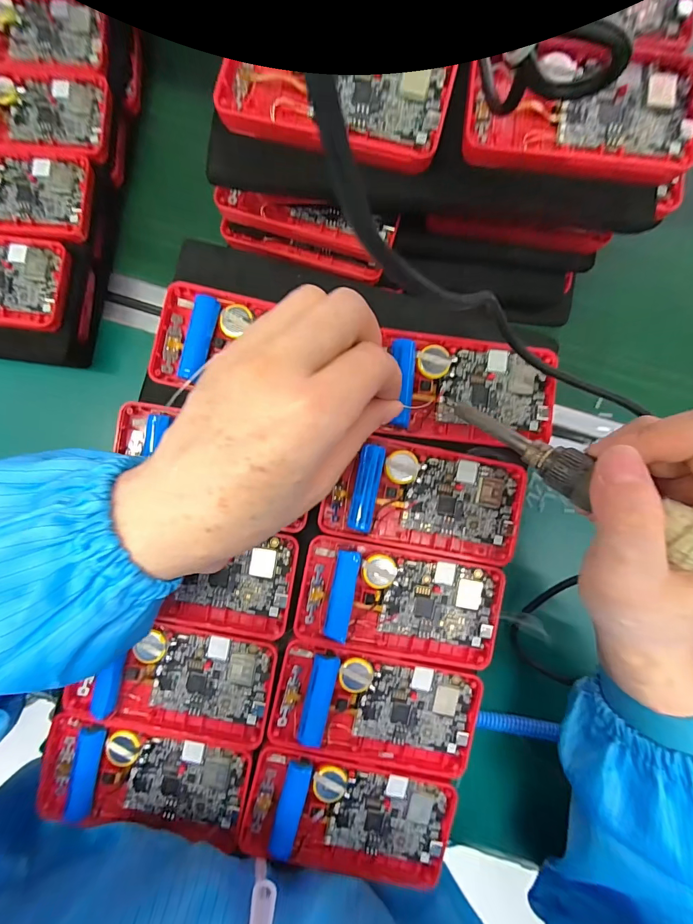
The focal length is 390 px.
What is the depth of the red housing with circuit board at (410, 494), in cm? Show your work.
Edges: (319, 505), (516, 545)
True span ≈ 12.0 cm
Span in the image = √((516 - 319)² + (545 - 505)²) = 201 px
Depth = focal length · true span / span in the image = 390 · 12.0 / 201 = 23.3 cm
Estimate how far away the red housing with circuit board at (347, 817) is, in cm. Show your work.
Edges: (247, 798), (449, 839)
True span ≈ 12.1 cm
Span in the image = √((449 - 247)² + (839 - 798)²) = 206 px
Depth = focal length · true span / span in the image = 390 · 12.1 / 206 = 22.9 cm
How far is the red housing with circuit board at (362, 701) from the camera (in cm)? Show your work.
Edges: (276, 686), (476, 727)
True span ≈ 12.0 cm
Span in the image = √((476 - 276)² + (727 - 686)²) = 204 px
Depth = focal length · true span / span in the image = 390 · 12.0 / 204 = 22.9 cm
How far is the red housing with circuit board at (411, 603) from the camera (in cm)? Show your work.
Edges: (301, 580), (499, 620)
True span ≈ 12.0 cm
Span in the image = √((499 - 301)² + (620 - 580)²) = 202 px
Depth = focal length · true span / span in the image = 390 · 12.0 / 202 = 23.2 cm
